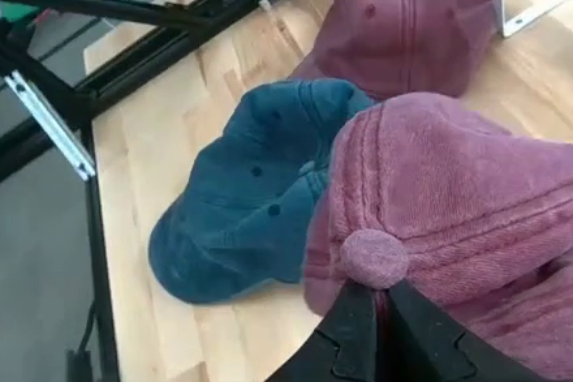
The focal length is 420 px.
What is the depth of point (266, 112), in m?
0.383
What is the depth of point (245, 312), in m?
0.393
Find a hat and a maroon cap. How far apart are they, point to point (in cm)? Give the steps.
Hat: pixel (228, 232), depth ≈ 33.4 cm
Maroon cap: pixel (462, 206), depth ≈ 11.3 cm
Offset in the image plane ≈ 12.3 cm
Depth offset = 33.4 − 11.3 = 22.1 cm
Straight-line distance = √(offset in the image plane² + depth offset²) = √(12.3² + 22.1²) = 25.3 cm
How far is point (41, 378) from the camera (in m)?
1.667
